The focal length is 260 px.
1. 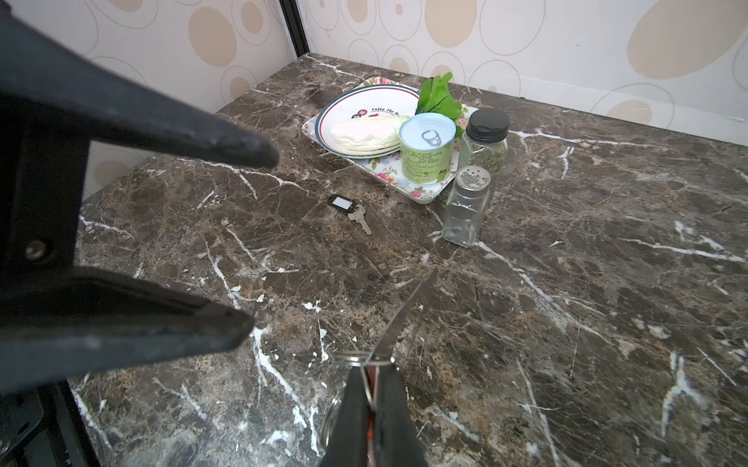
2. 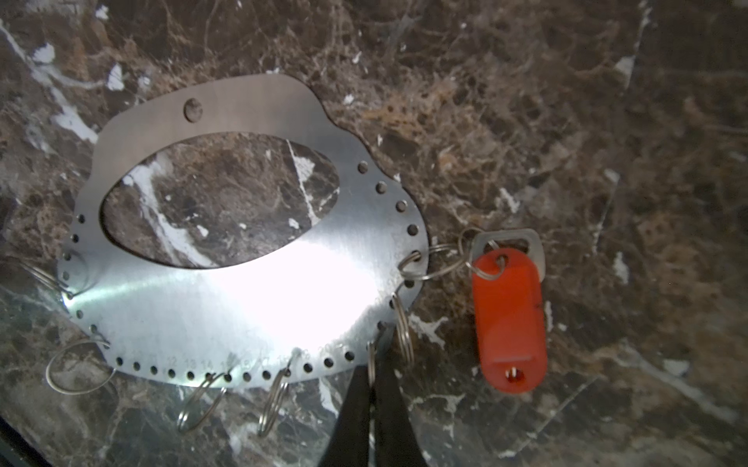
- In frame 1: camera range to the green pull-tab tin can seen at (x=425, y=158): 0.341 meters
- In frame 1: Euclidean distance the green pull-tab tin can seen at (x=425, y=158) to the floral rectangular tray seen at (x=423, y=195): 0.051 meters
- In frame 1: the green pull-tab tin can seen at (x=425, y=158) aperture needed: 0.069 meters
